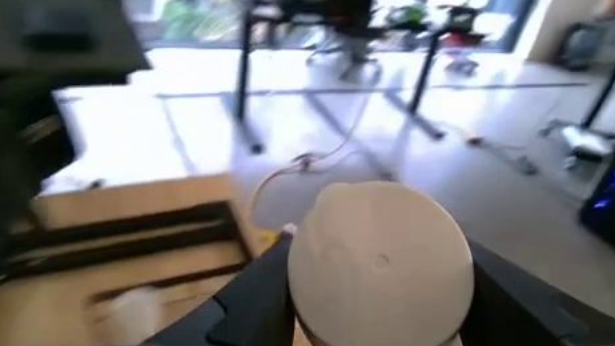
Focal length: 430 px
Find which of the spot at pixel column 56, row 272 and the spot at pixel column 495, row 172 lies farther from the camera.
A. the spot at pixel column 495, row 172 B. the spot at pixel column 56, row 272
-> A.
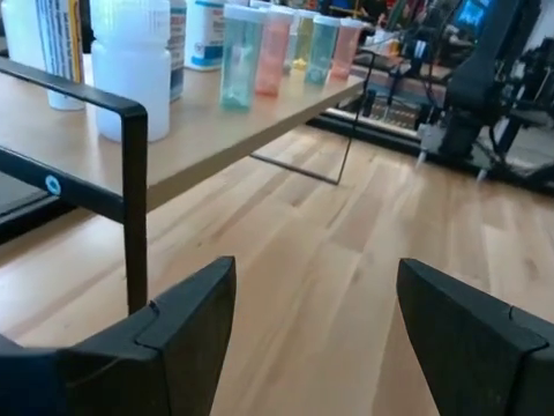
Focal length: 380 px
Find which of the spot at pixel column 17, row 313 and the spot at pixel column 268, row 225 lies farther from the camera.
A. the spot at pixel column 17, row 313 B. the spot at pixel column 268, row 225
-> B.
